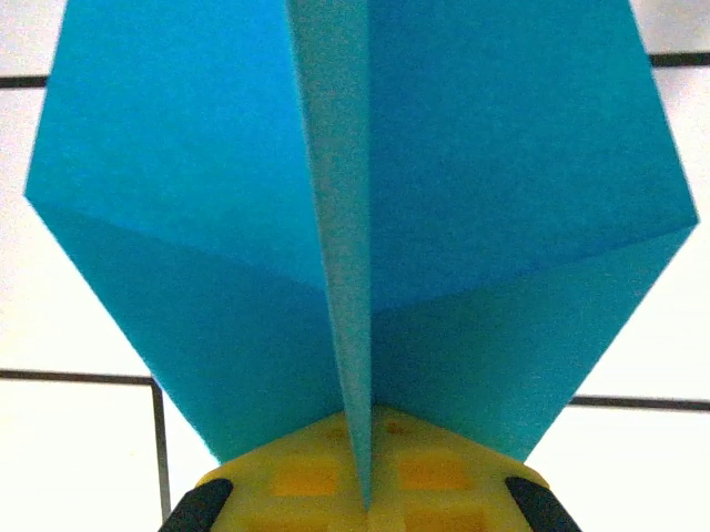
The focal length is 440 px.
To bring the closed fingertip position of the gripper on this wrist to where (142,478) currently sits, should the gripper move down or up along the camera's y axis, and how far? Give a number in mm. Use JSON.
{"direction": "down", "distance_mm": 42}

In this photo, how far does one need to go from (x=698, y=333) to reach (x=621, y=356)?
0.074 feet

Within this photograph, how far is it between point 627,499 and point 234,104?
0.165 meters

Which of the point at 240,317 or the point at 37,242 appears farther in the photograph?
the point at 37,242

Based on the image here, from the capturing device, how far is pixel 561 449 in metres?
0.140

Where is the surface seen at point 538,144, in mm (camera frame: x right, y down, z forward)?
(21, -15, 51)

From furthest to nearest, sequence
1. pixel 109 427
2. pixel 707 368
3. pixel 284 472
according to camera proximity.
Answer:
1. pixel 109 427
2. pixel 707 368
3. pixel 284 472

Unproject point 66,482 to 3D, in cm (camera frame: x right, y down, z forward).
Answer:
(-10.9, 8.0, 16.3)

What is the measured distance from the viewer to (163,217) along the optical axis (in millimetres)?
49

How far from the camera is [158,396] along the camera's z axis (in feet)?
0.504

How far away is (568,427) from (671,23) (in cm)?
12.1

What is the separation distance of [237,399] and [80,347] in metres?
0.116

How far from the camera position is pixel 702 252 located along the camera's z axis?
12.7cm

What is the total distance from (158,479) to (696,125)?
208 millimetres

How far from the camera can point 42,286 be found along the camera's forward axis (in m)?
0.152

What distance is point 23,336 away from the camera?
0.511 ft

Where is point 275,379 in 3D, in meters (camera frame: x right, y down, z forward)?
(-0.012, 0.016, 0.066)

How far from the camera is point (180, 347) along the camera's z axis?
0.061 metres

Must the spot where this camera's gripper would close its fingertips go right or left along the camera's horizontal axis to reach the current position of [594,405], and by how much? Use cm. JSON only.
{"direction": "right", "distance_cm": 7.3}

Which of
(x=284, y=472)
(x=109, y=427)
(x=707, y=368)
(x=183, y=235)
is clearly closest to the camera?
(x=183, y=235)

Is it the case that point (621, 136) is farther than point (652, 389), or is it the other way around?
point (652, 389)

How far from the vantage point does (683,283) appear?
5.07 inches

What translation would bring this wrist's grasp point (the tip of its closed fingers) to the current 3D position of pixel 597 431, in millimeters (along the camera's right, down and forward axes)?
(75, 17, 45)

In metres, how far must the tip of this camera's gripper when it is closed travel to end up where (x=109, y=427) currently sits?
0.114

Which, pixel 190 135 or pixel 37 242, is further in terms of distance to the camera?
pixel 37 242

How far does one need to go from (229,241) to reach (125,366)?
12.8cm

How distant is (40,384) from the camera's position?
15.8 cm
